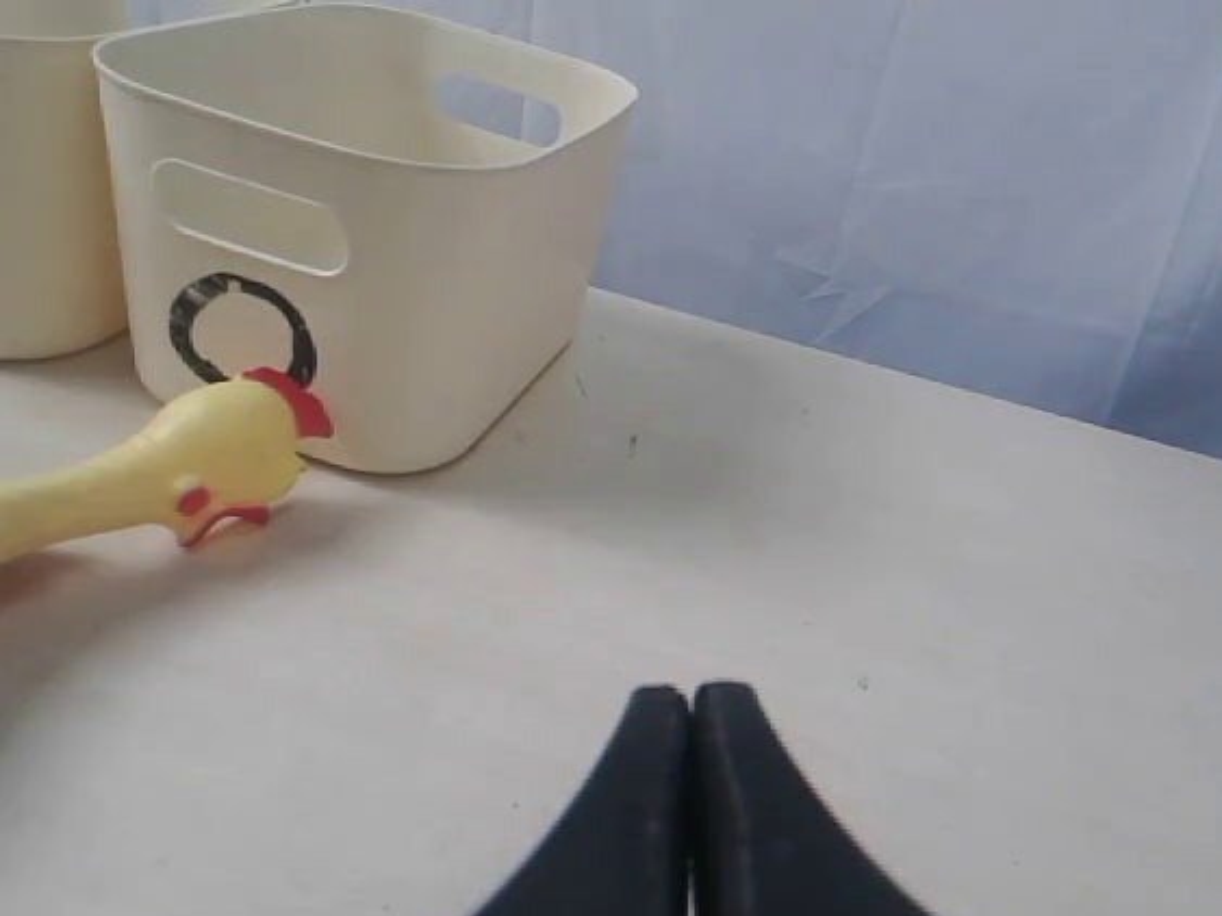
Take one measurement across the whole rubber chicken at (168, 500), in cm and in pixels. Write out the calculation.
Physical span ≈ 4.3 cm
Edges: (145, 428), (183, 544)
Span in the image = √((183 - 145)² + (544 - 428)²) = 122 px
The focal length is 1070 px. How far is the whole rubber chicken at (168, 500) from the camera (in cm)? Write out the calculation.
Distance = focal length × physical span / span in the image = 1070 × 4.3 / 122 = 37.7 cm
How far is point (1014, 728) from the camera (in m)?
0.404
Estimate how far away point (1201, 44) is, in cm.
65.0
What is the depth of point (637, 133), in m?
0.761
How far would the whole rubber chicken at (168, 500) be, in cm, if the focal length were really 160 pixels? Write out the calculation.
Distance = focal length × physical span / span in the image = 160 × 4.3 / 122 = 5.6 cm
